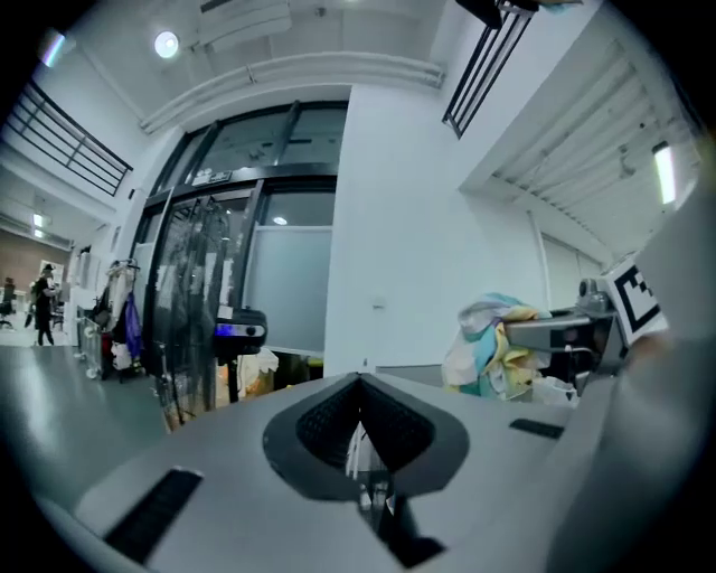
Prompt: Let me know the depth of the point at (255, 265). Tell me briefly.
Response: Its depth is about 5.2 ft.

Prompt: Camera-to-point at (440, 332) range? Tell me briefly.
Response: The depth is 3.9 ft.

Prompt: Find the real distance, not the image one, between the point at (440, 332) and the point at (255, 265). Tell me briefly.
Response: Somewhere around 5.9 ft.

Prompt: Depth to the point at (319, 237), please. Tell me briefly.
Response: Roughly 5.3 ft.

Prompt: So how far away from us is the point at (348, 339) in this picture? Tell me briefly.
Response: Depth: 3.8 ft.

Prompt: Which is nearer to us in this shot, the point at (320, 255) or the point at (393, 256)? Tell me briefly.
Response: I'd say the point at (393, 256).

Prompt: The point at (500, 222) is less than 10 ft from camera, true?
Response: yes

